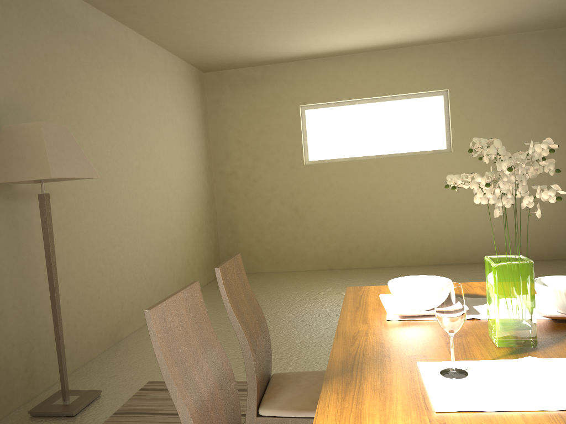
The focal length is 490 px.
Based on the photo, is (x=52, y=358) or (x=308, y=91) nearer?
(x=52, y=358)

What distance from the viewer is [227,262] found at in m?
1.95

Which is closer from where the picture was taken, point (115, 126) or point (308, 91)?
point (115, 126)

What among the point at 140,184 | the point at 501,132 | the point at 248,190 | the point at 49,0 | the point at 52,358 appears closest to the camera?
the point at 52,358

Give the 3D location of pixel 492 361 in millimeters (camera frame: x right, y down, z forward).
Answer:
(559, 401, 1309)

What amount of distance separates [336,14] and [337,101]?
1920 mm

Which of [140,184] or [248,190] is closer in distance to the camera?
[140,184]

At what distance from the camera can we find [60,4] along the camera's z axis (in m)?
3.87

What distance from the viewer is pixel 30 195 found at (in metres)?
3.39

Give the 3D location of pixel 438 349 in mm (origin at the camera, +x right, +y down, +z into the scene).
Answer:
(456, 404, 1442)

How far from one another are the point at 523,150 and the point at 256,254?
392 cm

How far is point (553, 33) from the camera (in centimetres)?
629

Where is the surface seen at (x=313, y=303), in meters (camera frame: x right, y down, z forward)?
(0.33, 0.98, 5.20)

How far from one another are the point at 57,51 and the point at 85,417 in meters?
2.68

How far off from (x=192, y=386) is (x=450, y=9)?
16.7 feet

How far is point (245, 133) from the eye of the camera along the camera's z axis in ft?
23.4

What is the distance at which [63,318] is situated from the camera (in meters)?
3.65

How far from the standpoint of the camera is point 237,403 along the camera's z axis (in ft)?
5.18

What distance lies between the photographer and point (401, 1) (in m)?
4.83

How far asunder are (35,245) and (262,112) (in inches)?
168

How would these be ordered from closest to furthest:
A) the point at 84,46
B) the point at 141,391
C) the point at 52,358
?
the point at 141,391 → the point at 52,358 → the point at 84,46

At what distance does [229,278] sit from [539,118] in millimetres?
5899

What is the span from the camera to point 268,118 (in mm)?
7047
